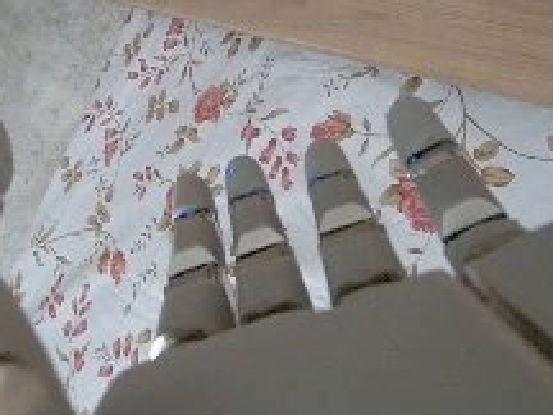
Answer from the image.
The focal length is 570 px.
Prompt: Not the pixel distance, the real one: how far is the spot at (326,65) from the spot at (416,52), in cm? Number only.
Response: 13.7

Prompt: Measure the spot at (44,285) to the spot at (203,83), straight line. Give it in cm. Number only.
Response: 34.6

Prompt: Based on this photo, what's the distance between the spot at (308,137) and the spot at (428,96), in cm? Number only.
Response: 12.0

Prompt: I'd like the distance from the camera to the spot at (203,83). Give it in cm. Number only.
Response: 72.4

